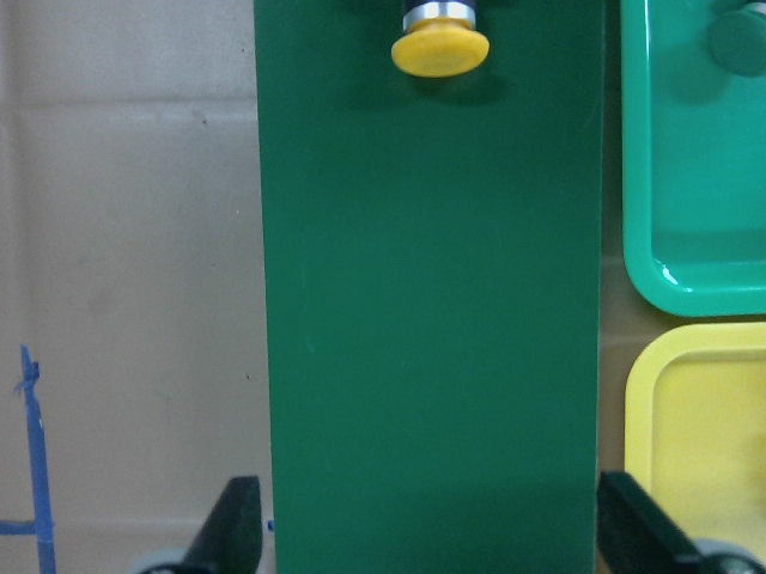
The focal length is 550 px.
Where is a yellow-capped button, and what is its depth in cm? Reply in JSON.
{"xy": [439, 48], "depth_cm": 21.2}
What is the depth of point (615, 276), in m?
0.314
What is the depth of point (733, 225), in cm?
30.8
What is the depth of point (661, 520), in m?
0.118
